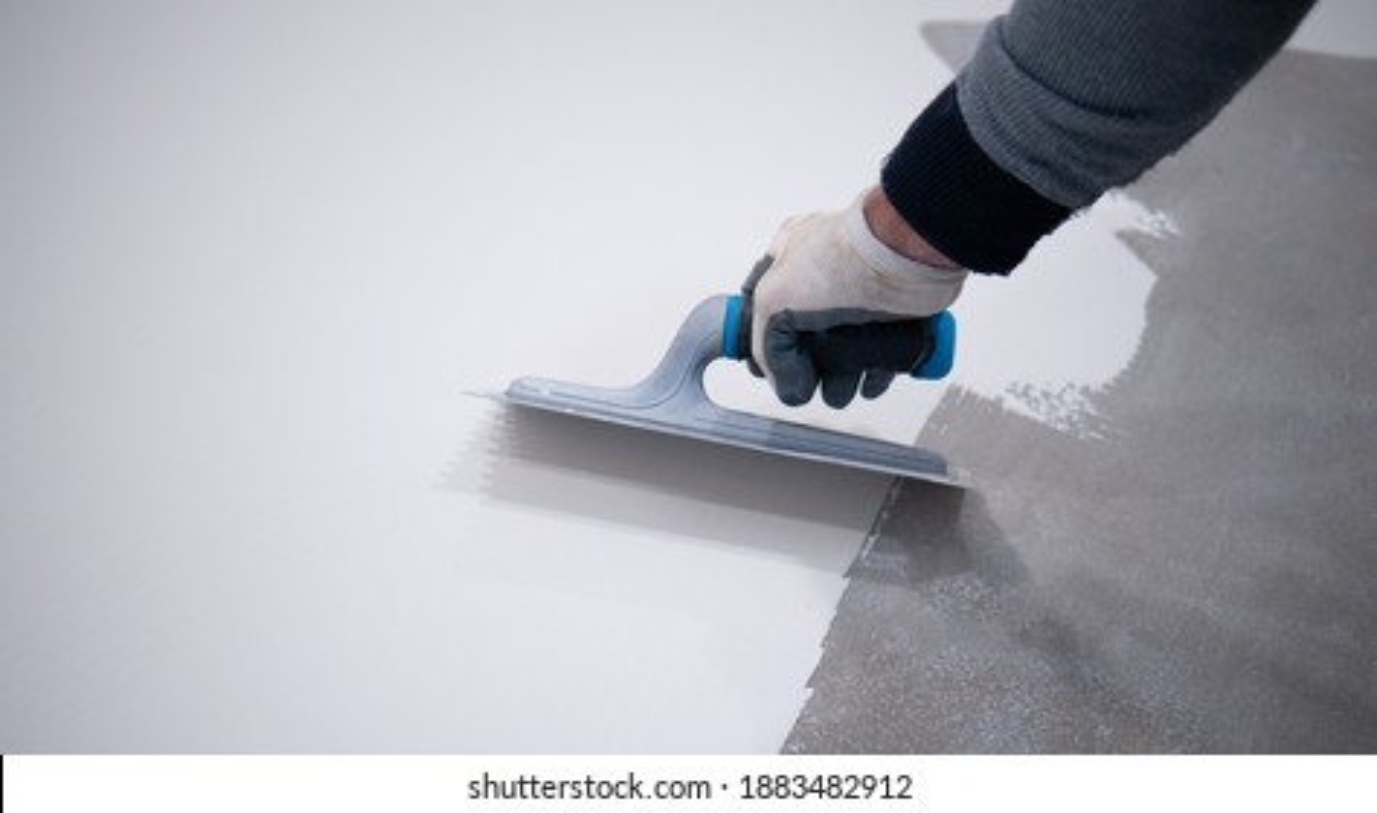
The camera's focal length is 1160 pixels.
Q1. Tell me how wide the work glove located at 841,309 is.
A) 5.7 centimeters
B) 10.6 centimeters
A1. B

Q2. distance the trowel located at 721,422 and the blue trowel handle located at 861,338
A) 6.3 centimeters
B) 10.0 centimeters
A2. B

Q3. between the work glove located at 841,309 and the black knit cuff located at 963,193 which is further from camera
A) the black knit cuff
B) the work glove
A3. B

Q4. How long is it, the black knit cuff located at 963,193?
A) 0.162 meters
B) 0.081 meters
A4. B

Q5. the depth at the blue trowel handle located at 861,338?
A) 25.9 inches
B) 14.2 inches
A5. A

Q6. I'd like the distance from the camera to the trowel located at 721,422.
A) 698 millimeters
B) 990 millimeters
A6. A

